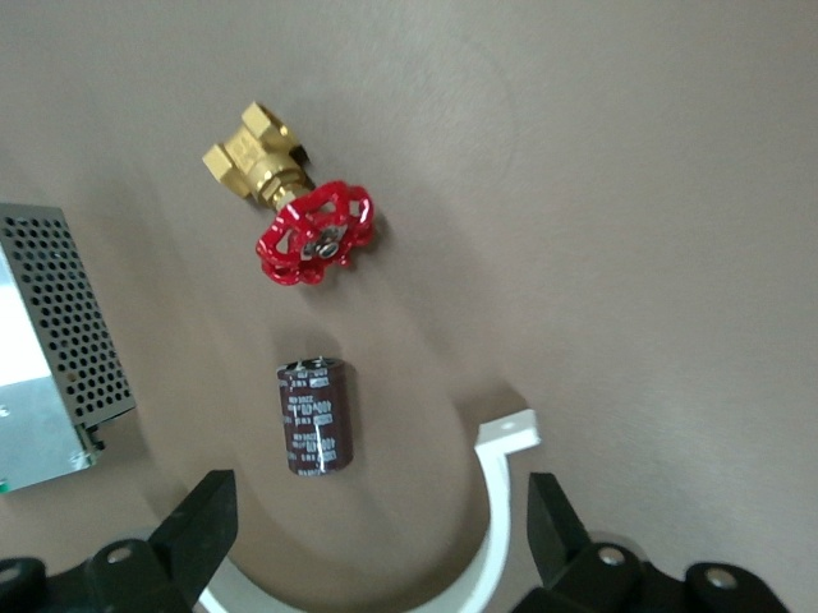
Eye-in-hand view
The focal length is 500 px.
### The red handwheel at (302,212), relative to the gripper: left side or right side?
left

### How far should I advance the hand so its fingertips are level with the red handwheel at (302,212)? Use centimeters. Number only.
2.2

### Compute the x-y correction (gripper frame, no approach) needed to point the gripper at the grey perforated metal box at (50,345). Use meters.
left: 0.150 and up: 0.043

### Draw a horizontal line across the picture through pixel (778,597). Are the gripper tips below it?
no

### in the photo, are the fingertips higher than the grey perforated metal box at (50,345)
no

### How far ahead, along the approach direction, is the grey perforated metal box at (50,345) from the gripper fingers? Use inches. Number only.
2.2

